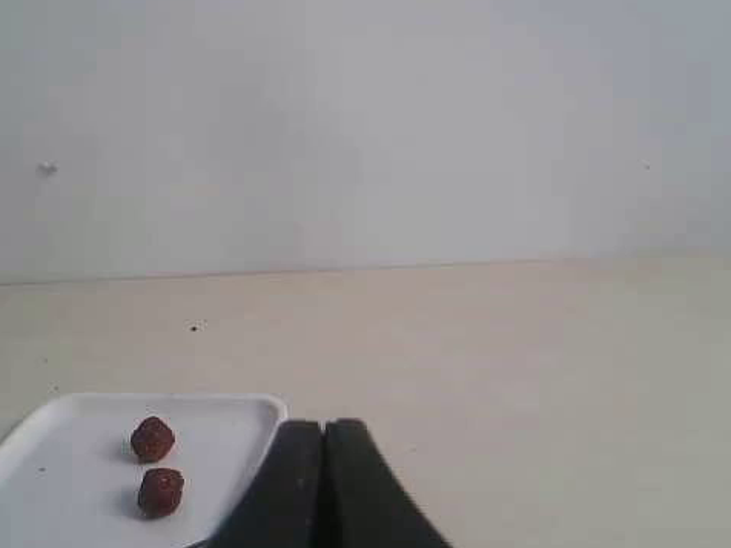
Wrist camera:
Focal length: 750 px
The camera is separated from point (x=638, y=229) by 0.669 m.
Point (x=509, y=363) lies at roughly 0.539 m from the camera.
Point (x=403, y=484) is at a depth of 0.431 m.
The estimated distance from point (x=403, y=484) to point (x=200, y=111) is 0.383 m.
